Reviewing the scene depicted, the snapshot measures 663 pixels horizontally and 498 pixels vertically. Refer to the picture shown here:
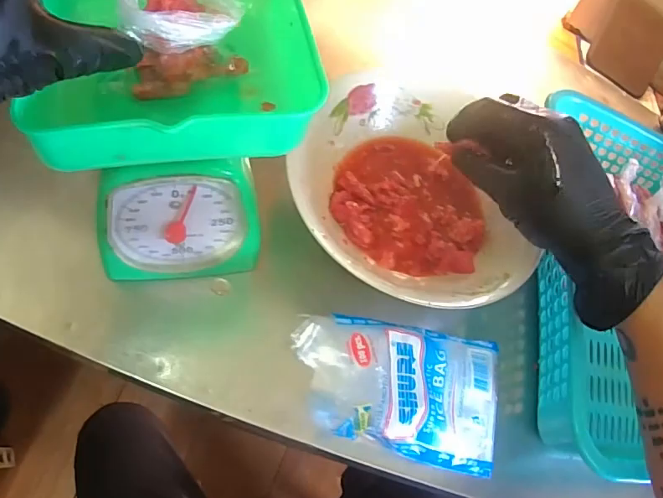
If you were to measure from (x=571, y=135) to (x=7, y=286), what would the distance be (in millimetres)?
423

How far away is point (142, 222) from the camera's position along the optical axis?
13.14 inches

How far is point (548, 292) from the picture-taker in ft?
1.418

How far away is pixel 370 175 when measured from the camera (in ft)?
1.449

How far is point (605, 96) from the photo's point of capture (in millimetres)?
647

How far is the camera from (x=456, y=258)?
0.417 m

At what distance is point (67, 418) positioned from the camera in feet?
3.360

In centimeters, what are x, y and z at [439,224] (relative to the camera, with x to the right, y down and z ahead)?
(9.2, -2.2, 43.3)

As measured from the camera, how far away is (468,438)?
1.218 feet

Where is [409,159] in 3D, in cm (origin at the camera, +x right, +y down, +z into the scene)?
(7.3, -8.2, 46.5)

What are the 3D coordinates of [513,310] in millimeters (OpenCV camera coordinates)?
(179, 56, 480)

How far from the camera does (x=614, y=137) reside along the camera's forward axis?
0.493 metres

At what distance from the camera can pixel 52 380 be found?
104.1 cm
